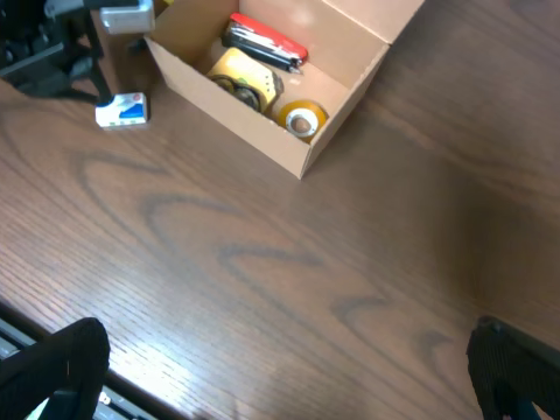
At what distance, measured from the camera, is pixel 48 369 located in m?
0.077

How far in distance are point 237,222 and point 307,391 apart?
0.189 m

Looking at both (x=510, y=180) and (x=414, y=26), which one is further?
(x=414, y=26)

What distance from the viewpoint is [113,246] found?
1.317 feet

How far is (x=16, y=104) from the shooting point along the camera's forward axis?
0.428m

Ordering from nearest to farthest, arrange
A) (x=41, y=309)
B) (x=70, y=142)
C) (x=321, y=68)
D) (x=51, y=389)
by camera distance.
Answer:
1. (x=51, y=389)
2. (x=41, y=309)
3. (x=70, y=142)
4. (x=321, y=68)

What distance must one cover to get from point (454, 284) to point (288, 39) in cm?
33.7

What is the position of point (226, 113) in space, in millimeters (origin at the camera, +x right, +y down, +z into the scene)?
(-55, -101, 397)

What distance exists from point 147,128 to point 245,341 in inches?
10.18

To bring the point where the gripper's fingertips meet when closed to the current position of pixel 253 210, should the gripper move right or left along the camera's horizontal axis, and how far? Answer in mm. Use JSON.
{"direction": "left", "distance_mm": 29}

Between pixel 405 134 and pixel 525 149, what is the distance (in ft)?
0.493

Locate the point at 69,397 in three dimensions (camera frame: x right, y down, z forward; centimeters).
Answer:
(-4.8, 4.3, 8.6)

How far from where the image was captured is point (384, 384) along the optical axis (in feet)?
1.273

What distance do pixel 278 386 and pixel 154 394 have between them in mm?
123

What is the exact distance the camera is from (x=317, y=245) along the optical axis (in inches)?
16.33

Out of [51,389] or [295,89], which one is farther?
[295,89]

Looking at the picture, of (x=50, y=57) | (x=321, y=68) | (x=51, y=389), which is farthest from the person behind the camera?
(x=321, y=68)

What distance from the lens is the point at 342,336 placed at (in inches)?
15.58

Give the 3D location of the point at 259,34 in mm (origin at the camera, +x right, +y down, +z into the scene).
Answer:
(-24, -206, 442)

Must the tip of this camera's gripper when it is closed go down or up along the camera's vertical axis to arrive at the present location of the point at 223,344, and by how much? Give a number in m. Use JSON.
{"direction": "down", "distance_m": 0.103}

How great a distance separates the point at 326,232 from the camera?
1.374ft

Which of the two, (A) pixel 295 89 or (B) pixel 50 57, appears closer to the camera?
(B) pixel 50 57

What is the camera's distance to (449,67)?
474 millimetres

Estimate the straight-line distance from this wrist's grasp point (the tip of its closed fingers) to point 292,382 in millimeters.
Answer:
321

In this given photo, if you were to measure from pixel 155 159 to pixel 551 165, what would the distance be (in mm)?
469

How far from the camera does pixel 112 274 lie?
0.395m

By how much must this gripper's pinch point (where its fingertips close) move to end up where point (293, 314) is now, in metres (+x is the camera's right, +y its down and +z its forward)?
(0.014, 0.075, 0.303)
